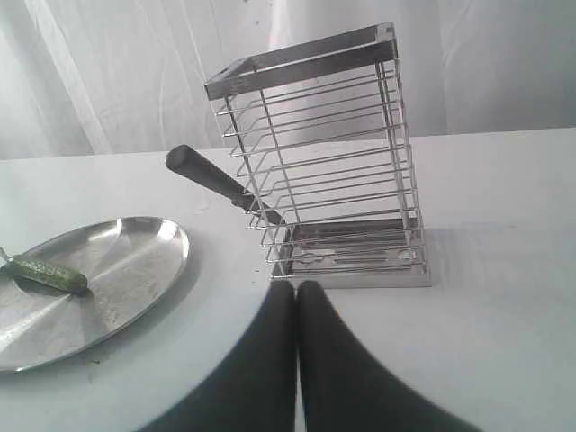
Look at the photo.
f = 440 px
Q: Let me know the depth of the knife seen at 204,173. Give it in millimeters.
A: 351 millimeters
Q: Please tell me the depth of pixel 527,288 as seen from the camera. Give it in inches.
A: 15.2 inches
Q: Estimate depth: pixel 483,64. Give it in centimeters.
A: 65.7 centimeters
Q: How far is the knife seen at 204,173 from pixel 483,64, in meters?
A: 0.499 meters
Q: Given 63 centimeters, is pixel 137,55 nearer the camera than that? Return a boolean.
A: false
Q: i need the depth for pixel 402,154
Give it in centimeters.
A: 65.6 centimeters
